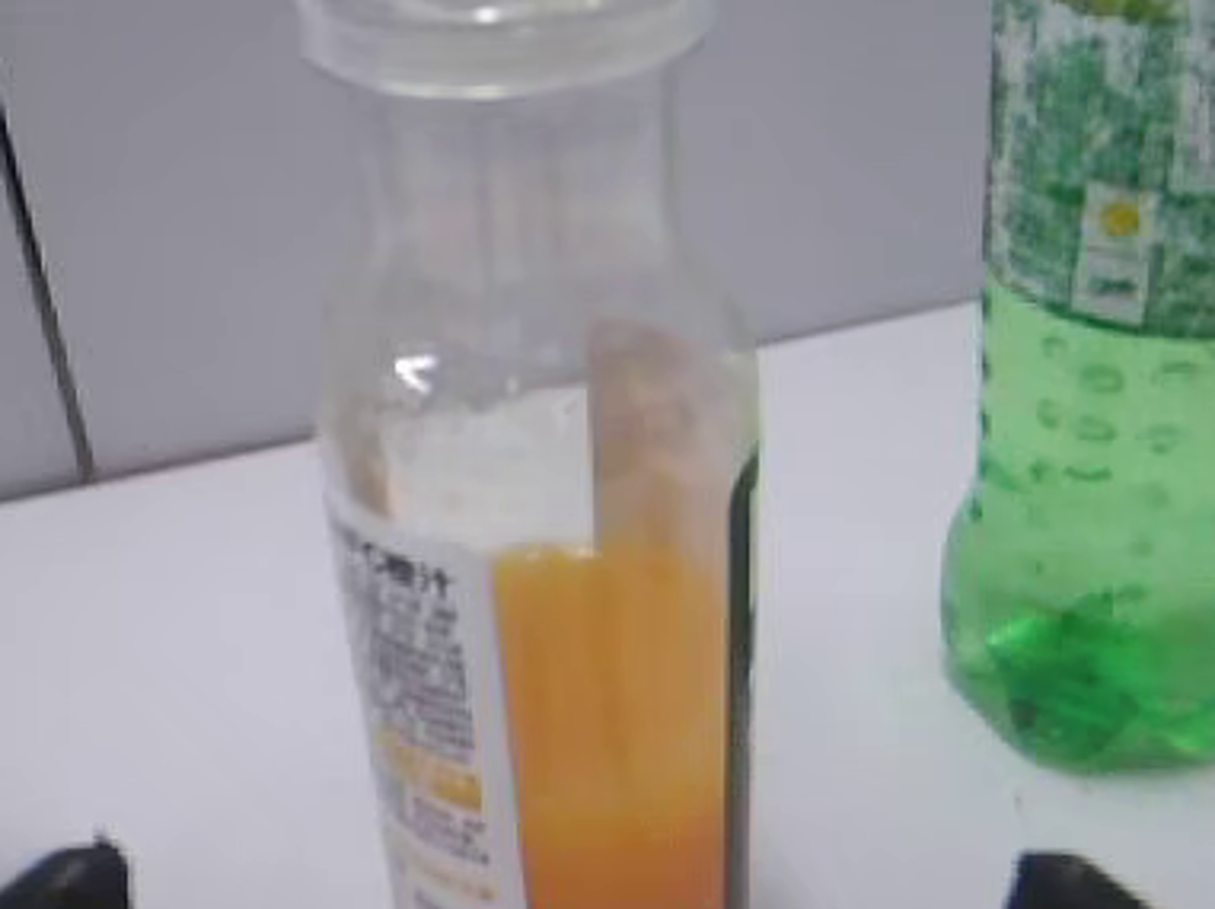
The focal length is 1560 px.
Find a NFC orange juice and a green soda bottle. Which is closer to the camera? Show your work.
NFC orange juice: at (546, 629), depth ≈ 17.2 cm
Green soda bottle: at (1181, 304), depth ≈ 23.4 cm
Depths: 17.2 < 23.4
Answer: NFC orange juice
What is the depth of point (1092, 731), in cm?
28.6
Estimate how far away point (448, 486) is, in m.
0.17
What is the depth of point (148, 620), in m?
0.34
